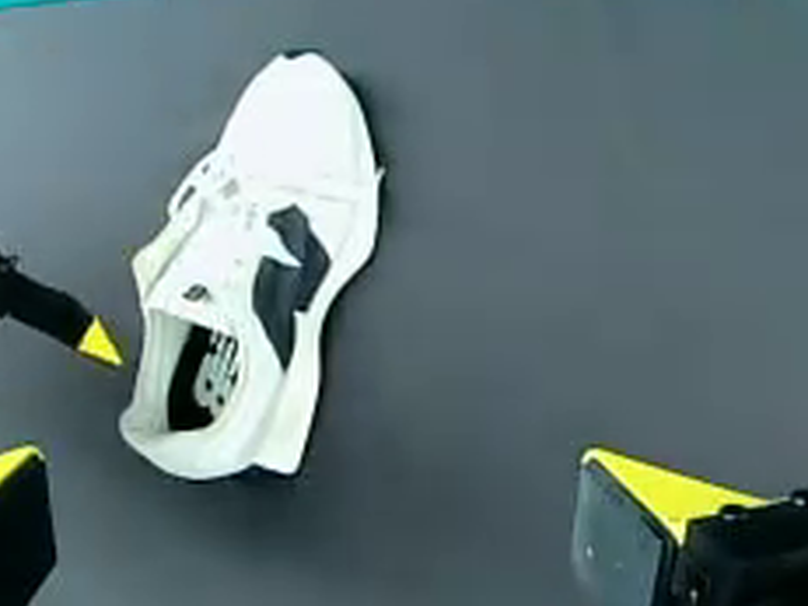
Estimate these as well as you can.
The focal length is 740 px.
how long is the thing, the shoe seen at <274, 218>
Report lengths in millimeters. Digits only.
284
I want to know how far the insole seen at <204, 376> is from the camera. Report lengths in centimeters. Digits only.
46.3
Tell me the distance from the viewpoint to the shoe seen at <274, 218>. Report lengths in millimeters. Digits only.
446
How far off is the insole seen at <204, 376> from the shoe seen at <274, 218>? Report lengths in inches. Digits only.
4.5
